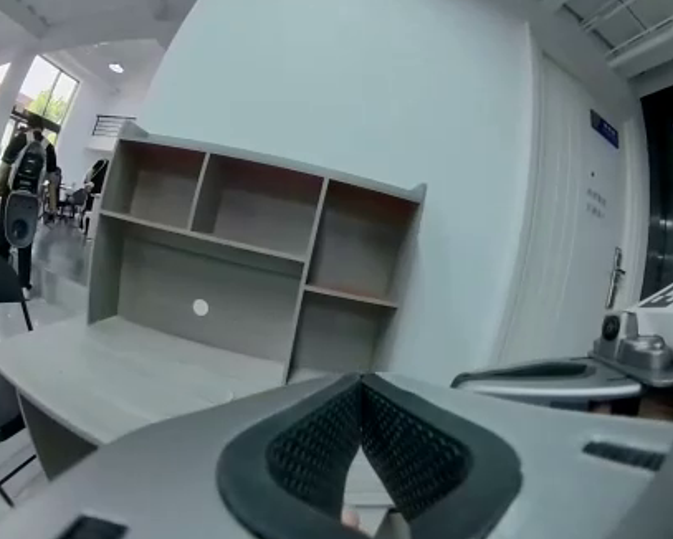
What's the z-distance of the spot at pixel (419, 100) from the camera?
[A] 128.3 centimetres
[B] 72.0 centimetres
[B] 72.0 centimetres

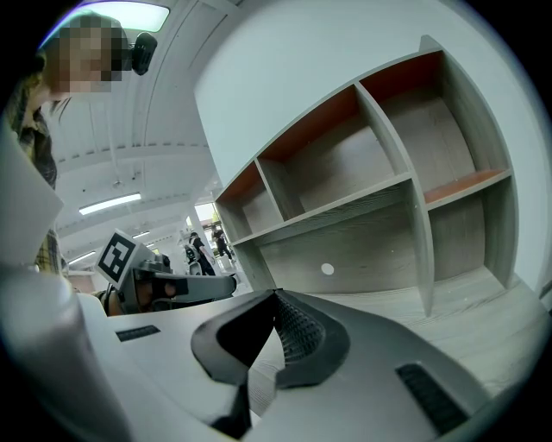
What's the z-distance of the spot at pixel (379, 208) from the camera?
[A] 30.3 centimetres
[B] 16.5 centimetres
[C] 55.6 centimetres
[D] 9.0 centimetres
[A] 30.3 centimetres

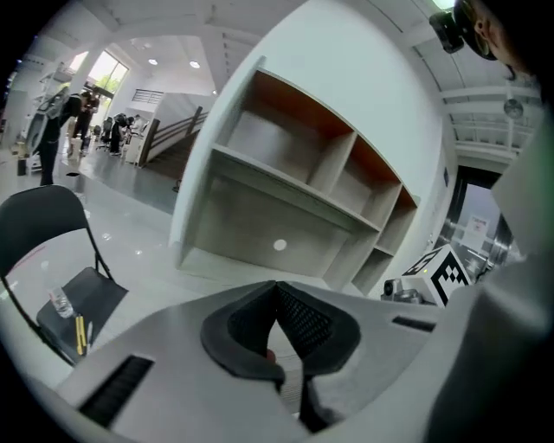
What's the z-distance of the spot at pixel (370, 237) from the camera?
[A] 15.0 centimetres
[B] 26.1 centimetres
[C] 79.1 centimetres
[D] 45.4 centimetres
[D] 45.4 centimetres

